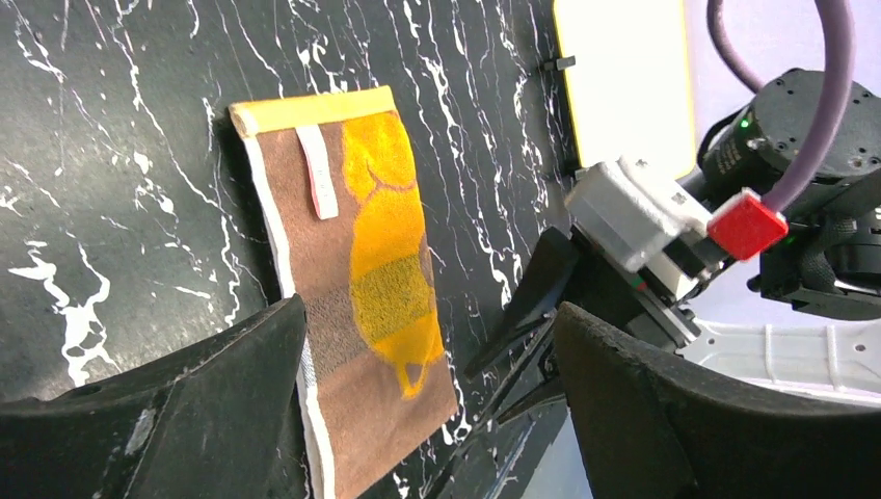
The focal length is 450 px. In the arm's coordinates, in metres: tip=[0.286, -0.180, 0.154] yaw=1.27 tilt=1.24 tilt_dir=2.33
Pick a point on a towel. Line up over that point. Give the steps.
Towel: at (325, 140)
Going straight down, the gripper lands at: (209, 304)
Error right in the picture ≈ 0.056 m
Error up in the picture ≈ 0.098 m
Picture right, in the arm's axes = (cos(yaw), sin(yaw)) = (cos(1.27), sin(1.27)) = (0.296, 0.955)
Picture up, in the arm's axes = (-sin(yaw), cos(yaw)) = (-0.955, 0.296)
Move = error right × picture right + error up × picture up = 0.056 × (0.296, 0.955) + 0.098 × (-0.955, 0.296) = (-0.077, 0.082) m
New position = tip + move = (0.286, -0.180) + (-0.077, 0.082) = (0.209, -0.098) m
Length of the move = √((-0.077)² + 0.082²) = 0.112 m
Lined up to begin with (within 0.02 m)? 0.112 ≥ 0.02, so no
